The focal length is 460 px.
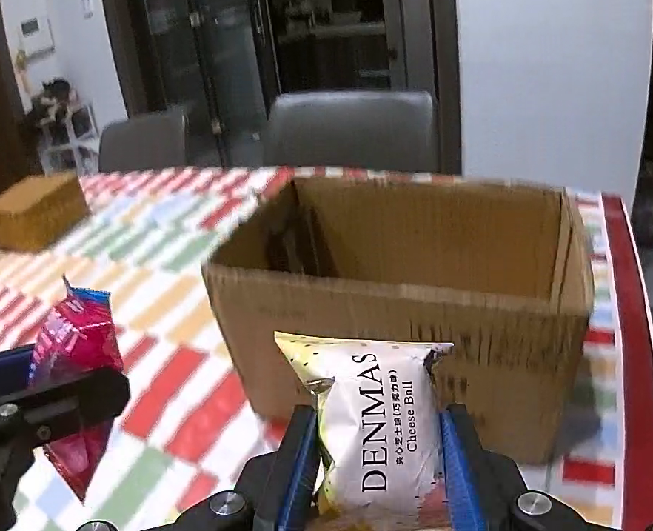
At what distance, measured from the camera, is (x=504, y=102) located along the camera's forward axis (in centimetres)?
127.2

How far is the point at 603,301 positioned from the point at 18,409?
476 mm

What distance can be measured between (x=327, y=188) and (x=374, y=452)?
30.0cm

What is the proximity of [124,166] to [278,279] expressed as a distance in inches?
38.86

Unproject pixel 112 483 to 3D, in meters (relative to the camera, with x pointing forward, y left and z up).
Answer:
(0.320, 0.185, -0.177)

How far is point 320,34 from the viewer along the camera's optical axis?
10.921 feet

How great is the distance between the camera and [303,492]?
8.7 cm

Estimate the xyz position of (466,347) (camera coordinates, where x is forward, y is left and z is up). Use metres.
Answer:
(0.229, -0.073, -0.043)

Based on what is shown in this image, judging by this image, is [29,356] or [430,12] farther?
[430,12]

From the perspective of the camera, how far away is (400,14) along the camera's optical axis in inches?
58.42

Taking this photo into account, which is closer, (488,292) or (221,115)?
(488,292)

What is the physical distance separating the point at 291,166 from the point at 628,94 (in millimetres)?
1010

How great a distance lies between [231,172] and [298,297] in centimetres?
66.1

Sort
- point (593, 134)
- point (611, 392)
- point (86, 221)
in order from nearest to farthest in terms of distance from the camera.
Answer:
point (611, 392) → point (86, 221) → point (593, 134)

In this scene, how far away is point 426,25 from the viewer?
1343 mm

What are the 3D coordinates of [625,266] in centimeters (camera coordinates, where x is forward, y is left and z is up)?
(44.3, -34.1, 0.4)

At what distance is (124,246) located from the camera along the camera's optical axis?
0.678 metres

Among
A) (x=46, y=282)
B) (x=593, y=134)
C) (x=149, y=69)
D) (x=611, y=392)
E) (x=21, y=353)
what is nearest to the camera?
(x=21, y=353)

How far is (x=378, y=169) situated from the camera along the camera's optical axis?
0.840 meters

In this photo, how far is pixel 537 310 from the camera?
0.657 feet

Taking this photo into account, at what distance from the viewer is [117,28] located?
175.3cm

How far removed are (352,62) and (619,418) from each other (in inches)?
139.27

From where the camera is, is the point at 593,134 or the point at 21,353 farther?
the point at 593,134
